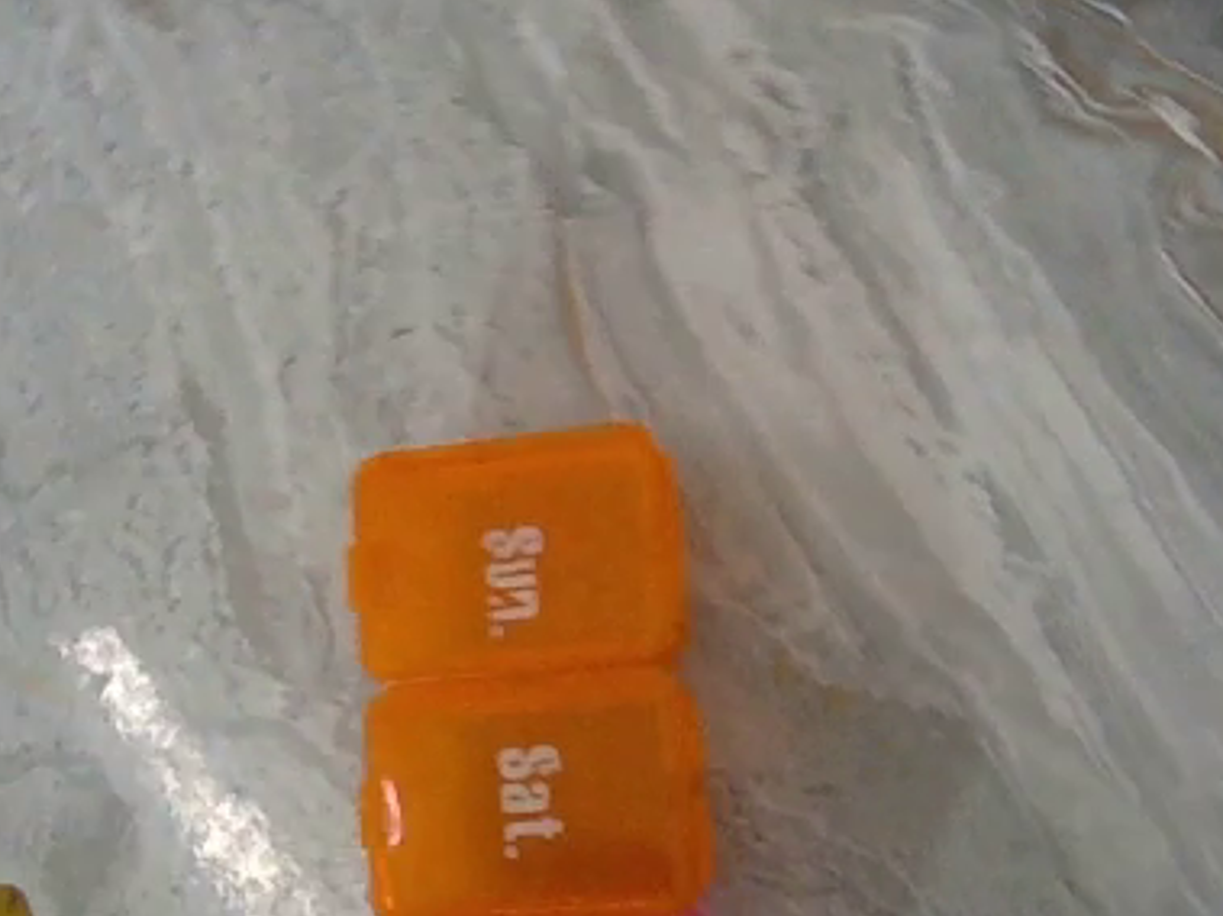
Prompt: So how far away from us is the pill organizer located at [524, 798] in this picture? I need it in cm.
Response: Its depth is about 14.6 centimeters.

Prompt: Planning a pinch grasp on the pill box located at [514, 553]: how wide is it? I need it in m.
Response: Approximately 0.028 meters.

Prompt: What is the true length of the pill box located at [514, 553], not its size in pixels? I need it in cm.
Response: 4.1 centimeters, roughly.

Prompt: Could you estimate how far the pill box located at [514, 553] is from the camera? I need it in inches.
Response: The camera is 6.0 inches from the pill box located at [514, 553].

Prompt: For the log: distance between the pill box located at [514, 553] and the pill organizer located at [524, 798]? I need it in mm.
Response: Best guess: 29 millimeters.

